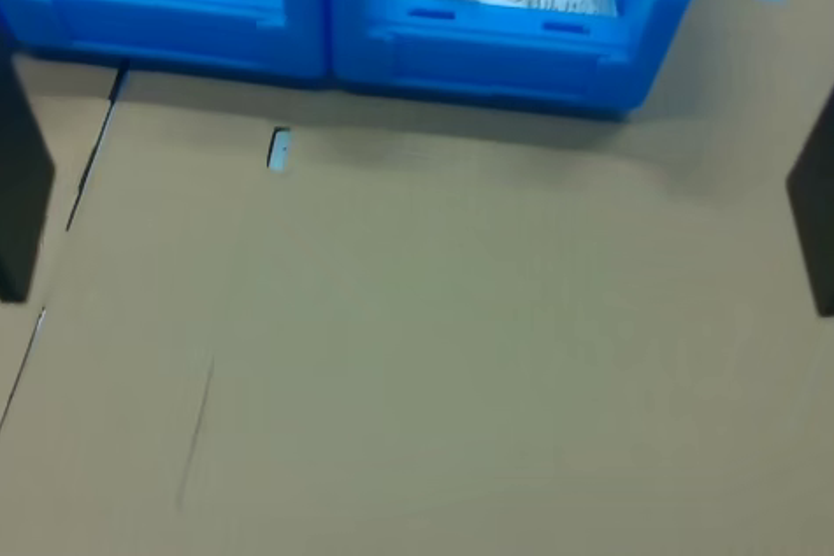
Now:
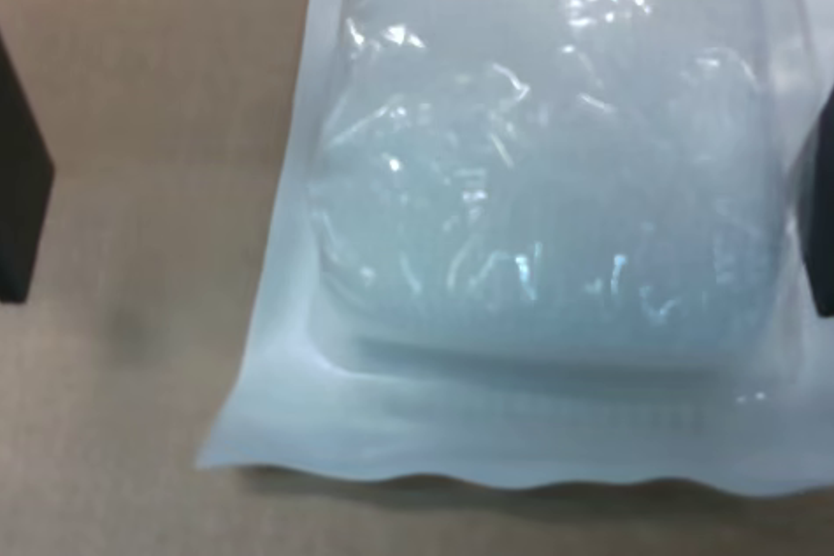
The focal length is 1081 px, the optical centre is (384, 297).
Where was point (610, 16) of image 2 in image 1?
out of view
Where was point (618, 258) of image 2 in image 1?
out of view
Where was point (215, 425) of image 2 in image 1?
out of view
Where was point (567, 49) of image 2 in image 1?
out of view
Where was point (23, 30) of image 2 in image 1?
out of view
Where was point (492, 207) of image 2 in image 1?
out of view
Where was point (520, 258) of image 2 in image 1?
out of view
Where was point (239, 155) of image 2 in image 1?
out of view
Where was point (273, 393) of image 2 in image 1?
out of view
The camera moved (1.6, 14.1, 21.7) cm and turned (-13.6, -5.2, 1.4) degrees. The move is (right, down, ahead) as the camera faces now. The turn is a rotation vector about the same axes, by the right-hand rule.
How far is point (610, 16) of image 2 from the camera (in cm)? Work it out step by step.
Match in image 1: out of view, so can't triangulate
Depth by eye ≈ 11.3 cm
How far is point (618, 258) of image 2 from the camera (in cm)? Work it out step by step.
Match in image 1: out of view, so can't triangulate
Depth by eye ≈ 10.9 cm
